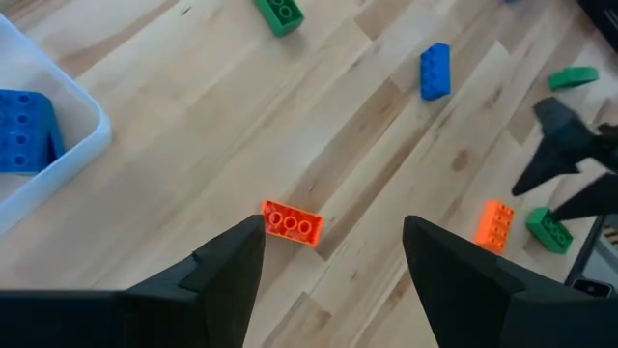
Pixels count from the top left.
Input: In OpenGL-style texture coordinates with v = 0 at the bottom of the image, which has the greater v, the blue block at [436, 56] or the red-orange block at [293, 223]?
Output: the blue block
Input: Measuring how far the red-orange block at [293, 223] is from the blue block at [436, 56], with the tape's end hooked on the blue block at [436, 56], which way does the tape run across the photo: right or left?
Output: left
Input: Suppose the blue block at [436, 56] slid a tiny bit right within the picture. Would its on-screen distance from the red-orange block at [293, 223] grow?
Output: yes
